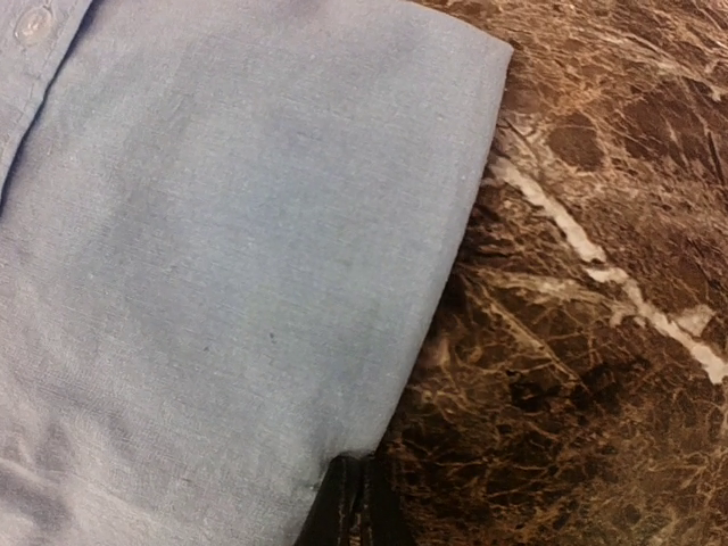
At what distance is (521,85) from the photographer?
94mm

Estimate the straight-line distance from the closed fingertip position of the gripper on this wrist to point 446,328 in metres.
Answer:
0.04

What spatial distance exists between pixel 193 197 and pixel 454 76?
7.6 centimetres

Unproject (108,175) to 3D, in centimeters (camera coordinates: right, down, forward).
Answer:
(-7.2, -2.9, 9.7)

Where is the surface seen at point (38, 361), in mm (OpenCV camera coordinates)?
(-97, 27, 91)

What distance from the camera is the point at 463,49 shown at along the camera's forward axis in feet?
0.30

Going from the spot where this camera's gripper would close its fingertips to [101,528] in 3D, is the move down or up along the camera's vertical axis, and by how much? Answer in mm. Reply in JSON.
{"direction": "down", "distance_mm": 30}

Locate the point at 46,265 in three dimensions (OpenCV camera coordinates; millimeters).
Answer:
(-95, -3, 94)

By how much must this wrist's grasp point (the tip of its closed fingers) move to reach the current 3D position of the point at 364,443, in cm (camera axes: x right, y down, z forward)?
(0.2, -1.0, -0.3)

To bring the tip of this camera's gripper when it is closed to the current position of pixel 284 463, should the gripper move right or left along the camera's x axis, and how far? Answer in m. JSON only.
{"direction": "left", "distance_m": 0.017}

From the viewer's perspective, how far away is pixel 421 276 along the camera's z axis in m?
0.09

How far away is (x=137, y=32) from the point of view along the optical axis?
10.0 centimetres

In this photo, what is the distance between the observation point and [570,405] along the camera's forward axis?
85 millimetres

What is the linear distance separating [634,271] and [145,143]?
0.14m

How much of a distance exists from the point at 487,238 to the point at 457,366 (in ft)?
0.11

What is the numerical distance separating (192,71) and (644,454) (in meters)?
0.17

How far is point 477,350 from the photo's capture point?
0.09 m

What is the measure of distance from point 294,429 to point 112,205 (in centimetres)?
8.0

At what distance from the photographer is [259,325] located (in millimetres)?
90

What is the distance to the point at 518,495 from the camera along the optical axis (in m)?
0.09

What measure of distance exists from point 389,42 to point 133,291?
0.316 feet

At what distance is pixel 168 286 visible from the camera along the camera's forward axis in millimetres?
93
